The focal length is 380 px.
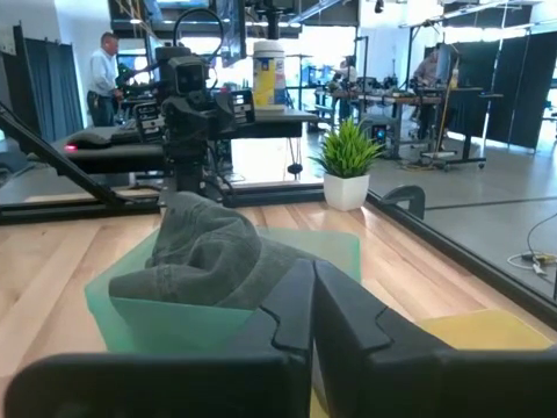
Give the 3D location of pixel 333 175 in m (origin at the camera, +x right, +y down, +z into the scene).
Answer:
(0.109, -0.066, 0.746)

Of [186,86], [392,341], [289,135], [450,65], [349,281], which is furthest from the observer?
[450,65]

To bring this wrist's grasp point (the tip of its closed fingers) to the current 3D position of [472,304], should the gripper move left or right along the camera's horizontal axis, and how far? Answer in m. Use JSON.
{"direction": "right", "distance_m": 0.218}

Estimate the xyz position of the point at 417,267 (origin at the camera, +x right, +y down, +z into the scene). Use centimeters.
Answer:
(19.5, 8.3, 52.7)

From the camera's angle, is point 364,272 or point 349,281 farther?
point 364,272

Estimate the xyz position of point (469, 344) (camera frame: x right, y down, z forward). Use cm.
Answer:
(16.0, 11.3, 31.1)

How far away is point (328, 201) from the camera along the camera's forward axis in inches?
30.59

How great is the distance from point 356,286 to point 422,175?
487.0 centimetres

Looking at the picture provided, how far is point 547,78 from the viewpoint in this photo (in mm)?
4280

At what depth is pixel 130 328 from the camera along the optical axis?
33.0 cm

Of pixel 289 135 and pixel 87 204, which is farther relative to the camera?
pixel 289 135

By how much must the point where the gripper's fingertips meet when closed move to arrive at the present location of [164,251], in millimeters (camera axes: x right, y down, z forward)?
(-132, 26, 288)

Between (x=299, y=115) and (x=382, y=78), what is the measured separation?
434.8cm

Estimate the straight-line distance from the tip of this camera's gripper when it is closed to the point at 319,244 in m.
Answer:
0.343

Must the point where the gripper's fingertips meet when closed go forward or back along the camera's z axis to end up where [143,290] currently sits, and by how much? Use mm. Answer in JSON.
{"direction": "forward", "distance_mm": 221}

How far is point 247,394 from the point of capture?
35mm

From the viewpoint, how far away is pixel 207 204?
0.412m

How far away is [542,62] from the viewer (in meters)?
4.281

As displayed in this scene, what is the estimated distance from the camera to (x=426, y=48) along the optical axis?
4692mm

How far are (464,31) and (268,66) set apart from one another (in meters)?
4.643

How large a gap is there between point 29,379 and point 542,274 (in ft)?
9.577

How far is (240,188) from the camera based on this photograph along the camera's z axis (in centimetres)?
81.5

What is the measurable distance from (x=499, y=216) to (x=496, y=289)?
3.322m

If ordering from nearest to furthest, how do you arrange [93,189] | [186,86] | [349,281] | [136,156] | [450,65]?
[349,281] → [186,86] → [93,189] → [136,156] → [450,65]

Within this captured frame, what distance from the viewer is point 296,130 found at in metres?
1.176

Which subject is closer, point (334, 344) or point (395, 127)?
point (334, 344)

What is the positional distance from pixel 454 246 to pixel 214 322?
0.406m
